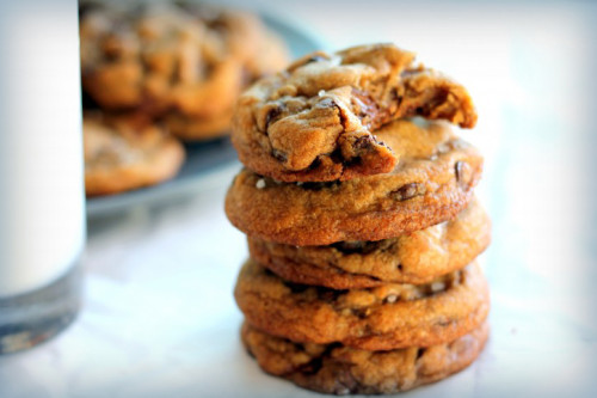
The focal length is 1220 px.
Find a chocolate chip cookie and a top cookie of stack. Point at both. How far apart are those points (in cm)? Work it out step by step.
Chocolate chip cookie: pixel (364, 199), depth: about 38.6 cm
Top cookie of stack: pixel (339, 114), depth: about 37.5 cm
Offset across the image: about 2.7 cm
Depth offset = 38.6 - 37.5 = 1.1 cm
Total distance = sqrt(offset across the image^2 + depth offset^2) = sqrt(2.7^2 + 1.1^2) = 2.9 cm
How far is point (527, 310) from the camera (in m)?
0.461
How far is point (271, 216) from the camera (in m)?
0.395
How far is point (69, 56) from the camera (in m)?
0.446
